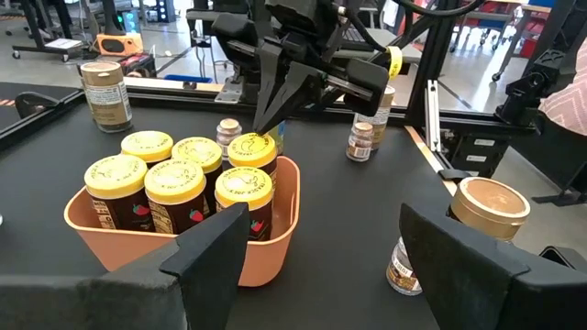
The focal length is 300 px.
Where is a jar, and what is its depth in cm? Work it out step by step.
Pixel: (251, 151)
Edge pixels: (229, 161), (276, 161)
Apparent size = 276 − 229 = 47 px
Real size ≈ 4.6 cm
Depth = focal length × real size ÷ apparent size = 300 × 4.6 ÷ 47 = 29.4 cm
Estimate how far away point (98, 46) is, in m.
3.661
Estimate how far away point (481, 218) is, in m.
0.254
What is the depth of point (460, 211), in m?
0.269
